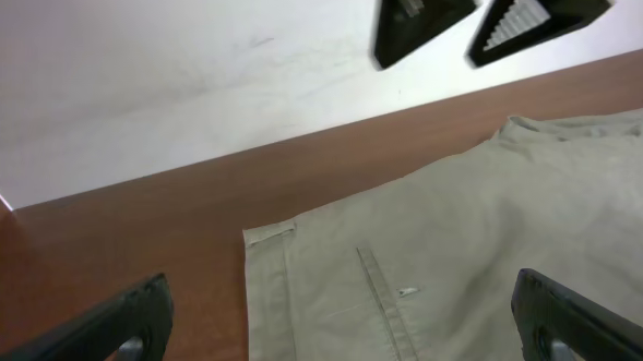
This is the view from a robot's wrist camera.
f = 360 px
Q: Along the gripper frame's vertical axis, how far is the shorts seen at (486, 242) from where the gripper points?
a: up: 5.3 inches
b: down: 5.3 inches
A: b
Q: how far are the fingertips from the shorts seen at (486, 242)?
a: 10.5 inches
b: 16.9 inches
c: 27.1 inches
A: a
